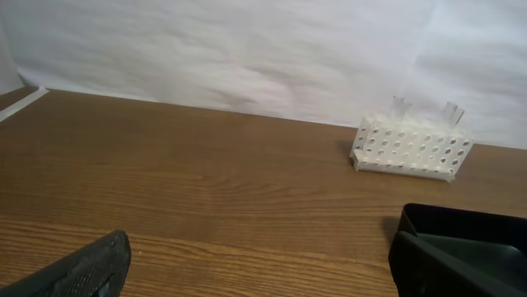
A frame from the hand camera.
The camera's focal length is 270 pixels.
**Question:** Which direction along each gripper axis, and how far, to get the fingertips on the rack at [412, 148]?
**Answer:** 23.8 centimeters right, 12.4 centimeters down and 34.5 centimeters forward.

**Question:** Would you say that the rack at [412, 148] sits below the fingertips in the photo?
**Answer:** No.

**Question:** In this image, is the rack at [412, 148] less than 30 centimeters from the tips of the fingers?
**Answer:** No.

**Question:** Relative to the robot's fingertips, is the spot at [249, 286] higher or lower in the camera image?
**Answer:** Lower.

